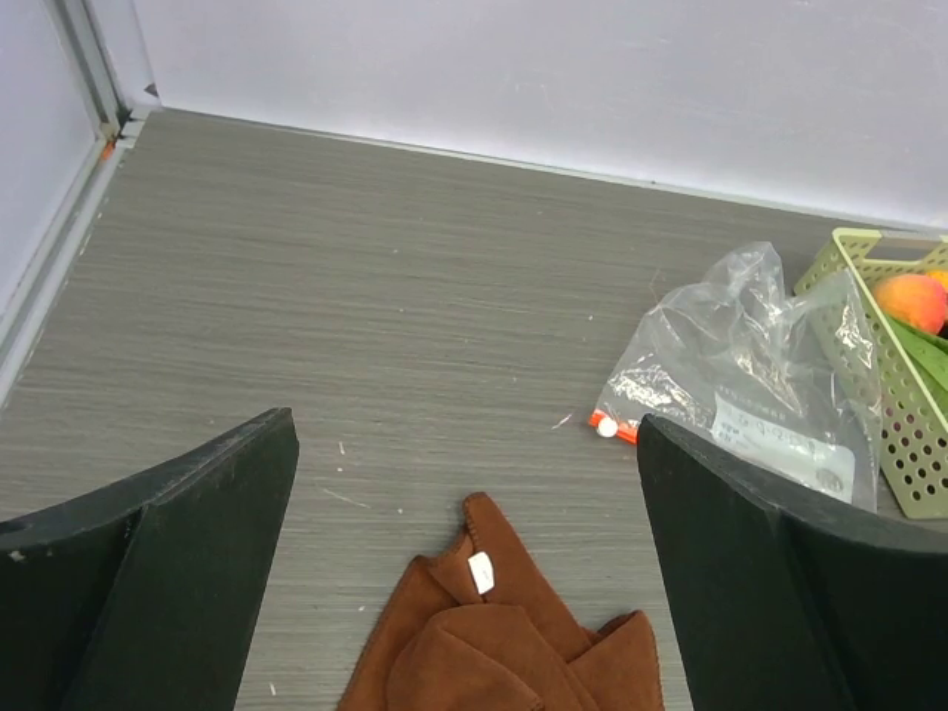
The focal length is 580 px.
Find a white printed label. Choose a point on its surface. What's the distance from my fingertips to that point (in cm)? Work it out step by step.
Where the fingertips would meet: pixel (466, 424), depth ≈ 14.9 cm
White printed label: pixel (824, 467), depth ≈ 53.0 cm
Ahead = object depth - fingertip depth = 53.0 - 14.9 = 38.1 cm
Right of the fingertips ≈ 32.4 cm
Down from the fingertips ≈ 8.3 cm
Total distance = sqrt(ahead^2 + right^2 + down^2) = sqrt(38.1^2 + 32.4^2 + 8.3^2) = 50.7 cm
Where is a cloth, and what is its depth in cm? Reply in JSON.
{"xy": [449, 648], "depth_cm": 35.5}
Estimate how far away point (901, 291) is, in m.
0.601
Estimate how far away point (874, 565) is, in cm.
6.2
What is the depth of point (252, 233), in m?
0.549
